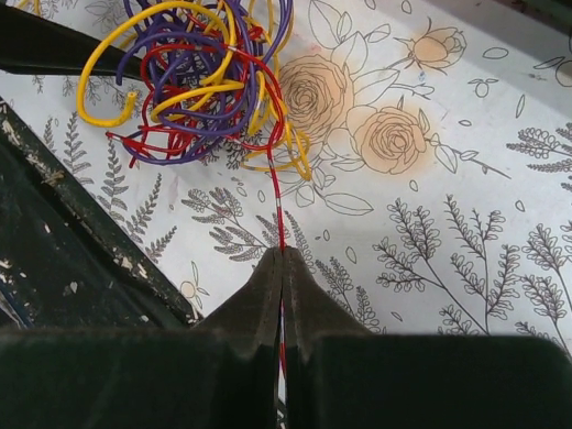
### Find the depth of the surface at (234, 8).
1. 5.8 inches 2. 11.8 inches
1. 5.8 inches

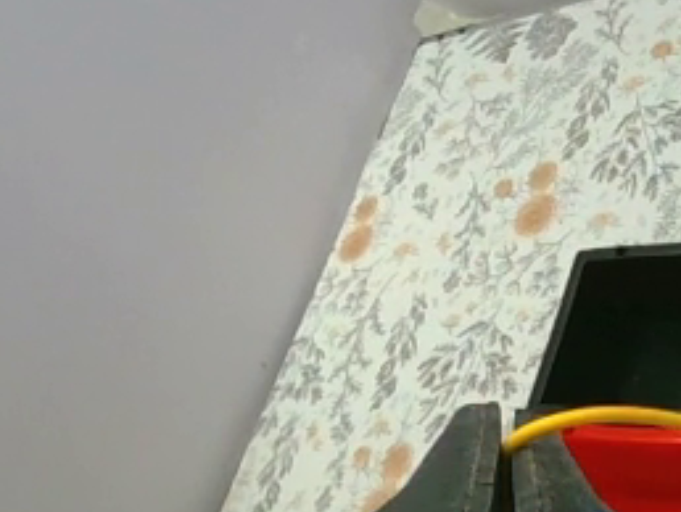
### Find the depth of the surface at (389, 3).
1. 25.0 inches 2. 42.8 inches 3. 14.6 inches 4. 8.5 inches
2. 42.8 inches

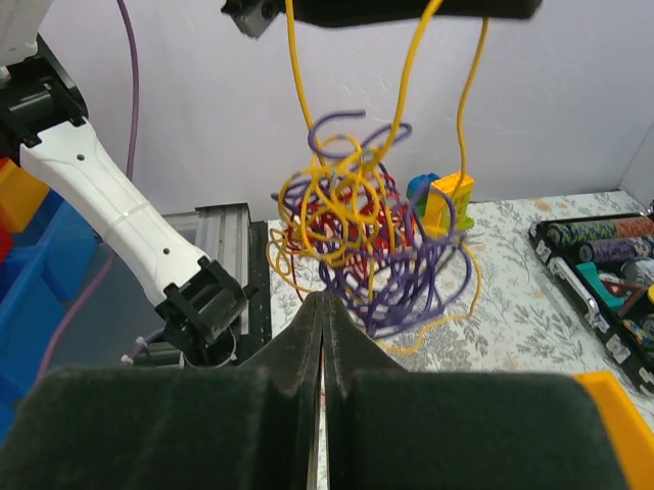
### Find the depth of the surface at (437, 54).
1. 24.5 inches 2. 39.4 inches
1. 24.5 inches

